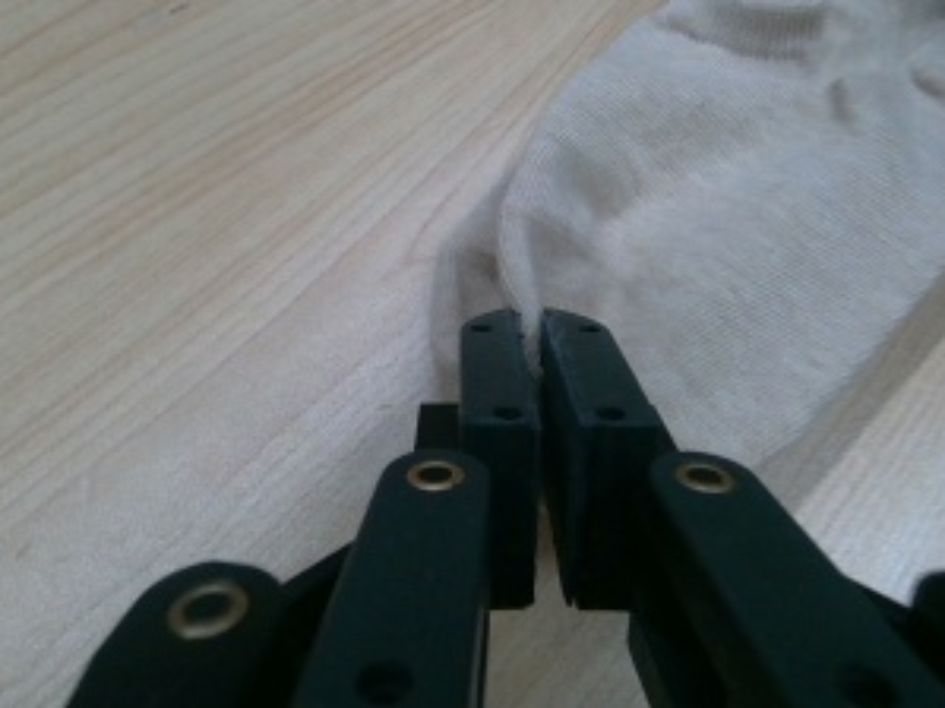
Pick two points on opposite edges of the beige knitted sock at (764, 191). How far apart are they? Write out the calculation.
Physical size ≈ 8.0 cm
Endpoints: (598, 57), (911, 309)
Apparent size = √((911 − 598)² + (309 − 57)²) = 402 px
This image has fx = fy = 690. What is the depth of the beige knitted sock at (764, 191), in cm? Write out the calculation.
Depth = focal length × physical size ÷ apparent size = 690 × 8.0 ÷ 402 = 13.7 cm
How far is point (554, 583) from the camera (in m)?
0.107
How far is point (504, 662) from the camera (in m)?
0.111
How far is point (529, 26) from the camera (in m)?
0.187
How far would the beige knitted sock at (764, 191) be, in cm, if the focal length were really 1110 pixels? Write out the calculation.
Depth = focal length × physical size ÷ apparent size = 1110 × 8.0 ÷ 402 = 22.1 cm
